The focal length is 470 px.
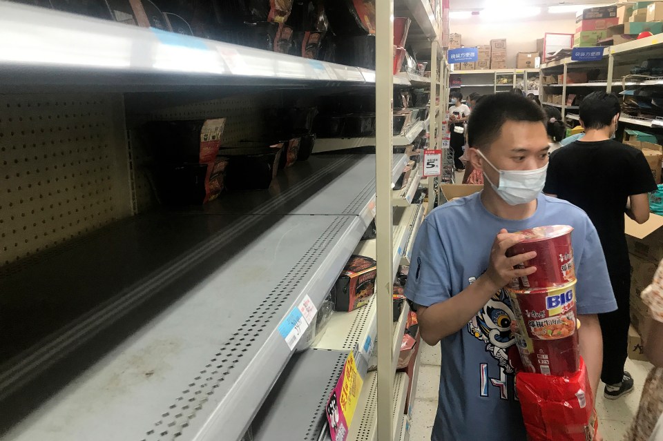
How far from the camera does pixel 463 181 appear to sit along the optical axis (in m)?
4.57

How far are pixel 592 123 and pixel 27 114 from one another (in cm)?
287

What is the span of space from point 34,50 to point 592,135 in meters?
3.08

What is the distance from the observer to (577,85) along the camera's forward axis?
7.09m

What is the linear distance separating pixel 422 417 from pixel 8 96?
2.58m

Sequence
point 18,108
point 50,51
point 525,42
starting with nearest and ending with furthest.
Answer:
point 50,51 → point 18,108 → point 525,42

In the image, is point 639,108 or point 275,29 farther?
point 639,108

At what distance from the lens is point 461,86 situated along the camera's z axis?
12875mm

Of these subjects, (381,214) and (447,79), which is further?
(447,79)

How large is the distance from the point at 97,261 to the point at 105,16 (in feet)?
1.87

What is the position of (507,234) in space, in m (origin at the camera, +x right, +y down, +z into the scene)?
(0.41, 0.03, 1.09)

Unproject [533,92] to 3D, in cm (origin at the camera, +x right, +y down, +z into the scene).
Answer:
(453, -286, 1048)

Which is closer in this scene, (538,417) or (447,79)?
(538,417)

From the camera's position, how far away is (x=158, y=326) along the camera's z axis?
0.77m

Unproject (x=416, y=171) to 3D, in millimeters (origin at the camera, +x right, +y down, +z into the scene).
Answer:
(627, -361, 3439)

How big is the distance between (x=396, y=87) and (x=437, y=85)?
7.56 ft

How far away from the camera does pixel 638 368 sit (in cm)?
317

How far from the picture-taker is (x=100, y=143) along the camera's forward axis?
136 centimetres

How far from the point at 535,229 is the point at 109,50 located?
0.96m

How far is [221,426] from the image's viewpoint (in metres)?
0.55

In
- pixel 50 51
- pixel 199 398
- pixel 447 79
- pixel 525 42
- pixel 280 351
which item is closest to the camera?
pixel 50 51

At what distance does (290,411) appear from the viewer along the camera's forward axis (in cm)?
108

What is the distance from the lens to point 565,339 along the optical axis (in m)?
1.07
